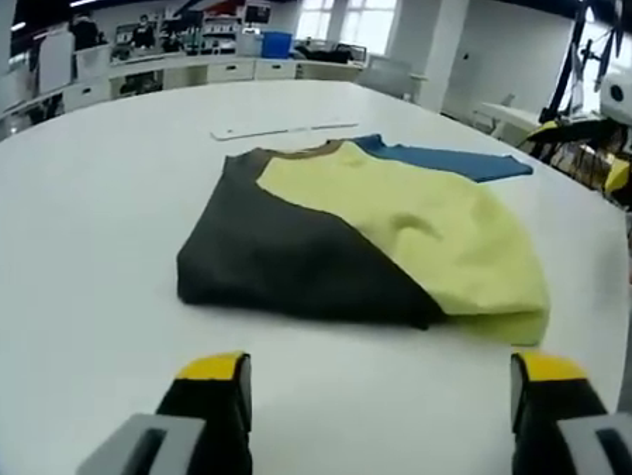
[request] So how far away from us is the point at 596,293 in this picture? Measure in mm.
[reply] 208
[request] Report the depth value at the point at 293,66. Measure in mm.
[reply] 2245
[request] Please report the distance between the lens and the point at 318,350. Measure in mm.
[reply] 167
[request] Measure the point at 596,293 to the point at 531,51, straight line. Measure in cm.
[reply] 509
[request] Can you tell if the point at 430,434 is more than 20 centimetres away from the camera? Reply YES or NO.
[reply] NO
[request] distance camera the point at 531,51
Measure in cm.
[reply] 304
